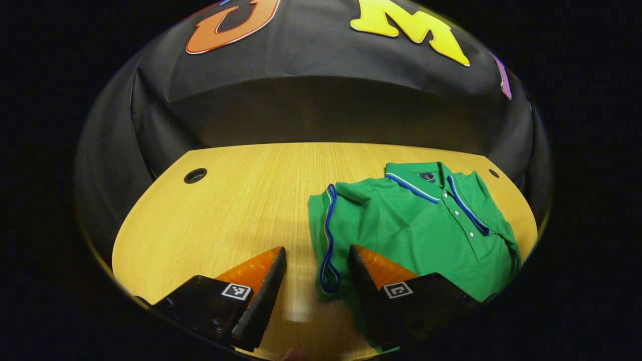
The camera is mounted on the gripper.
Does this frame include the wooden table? yep
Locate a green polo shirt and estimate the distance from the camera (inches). [427, 225], 7 inches
